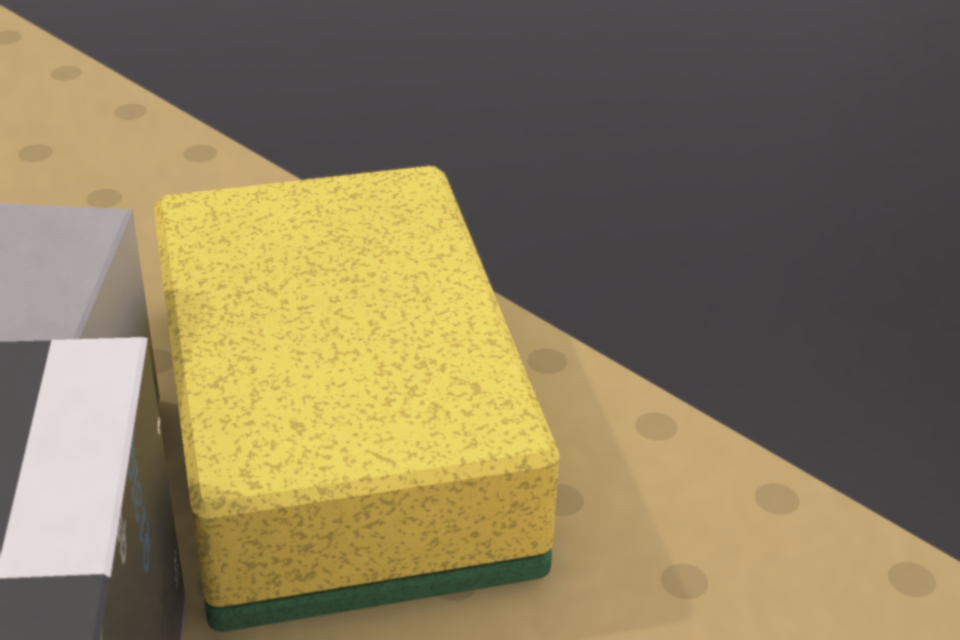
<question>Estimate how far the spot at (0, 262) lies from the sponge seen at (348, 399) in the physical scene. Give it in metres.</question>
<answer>Best guess: 0.071 meters.</answer>
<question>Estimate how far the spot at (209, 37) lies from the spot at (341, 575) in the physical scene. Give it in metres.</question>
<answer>Best guess: 2.264 meters.</answer>
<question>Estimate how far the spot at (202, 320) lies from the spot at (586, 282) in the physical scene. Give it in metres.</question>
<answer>Best guess: 1.647 meters.</answer>
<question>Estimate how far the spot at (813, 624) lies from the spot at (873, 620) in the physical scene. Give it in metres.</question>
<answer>Best guess: 0.012 meters.</answer>
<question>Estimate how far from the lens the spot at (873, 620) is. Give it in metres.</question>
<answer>Roughly 0.285 meters from the viewpoint.</answer>
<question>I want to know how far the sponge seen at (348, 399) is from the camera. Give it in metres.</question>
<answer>0.282 meters or so.</answer>
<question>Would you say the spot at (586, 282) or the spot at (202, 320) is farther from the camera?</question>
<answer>The spot at (586, 282) is farther.</answer>
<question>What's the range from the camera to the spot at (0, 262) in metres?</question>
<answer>The depth is 0.283 meters.</answer>
